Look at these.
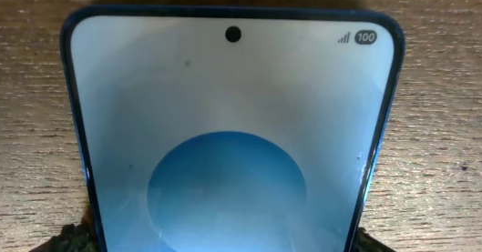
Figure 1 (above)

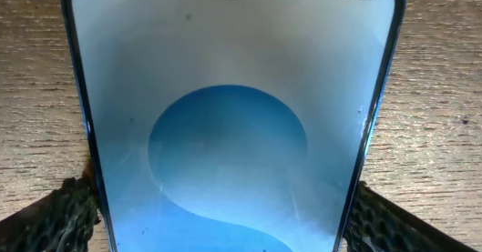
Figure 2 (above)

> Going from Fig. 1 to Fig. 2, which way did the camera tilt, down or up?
down
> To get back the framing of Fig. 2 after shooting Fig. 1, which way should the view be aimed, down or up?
down
